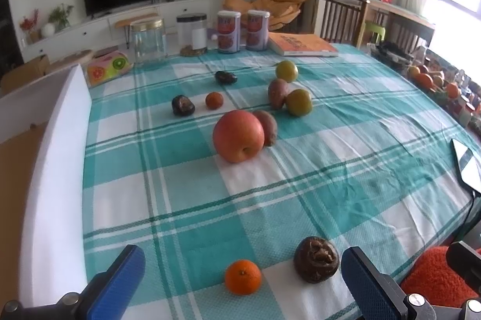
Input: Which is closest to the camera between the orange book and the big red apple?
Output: the big red apple
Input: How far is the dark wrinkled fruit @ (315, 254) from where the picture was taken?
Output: 21.9 centimeters
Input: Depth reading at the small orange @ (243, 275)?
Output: 20.8 centimeters
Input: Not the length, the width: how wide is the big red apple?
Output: 6.5 centimeters
